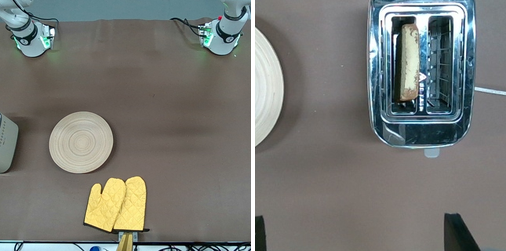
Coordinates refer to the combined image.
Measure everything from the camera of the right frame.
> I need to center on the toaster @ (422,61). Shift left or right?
My answer: right.
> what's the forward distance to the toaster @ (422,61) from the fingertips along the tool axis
About 11.1 in.
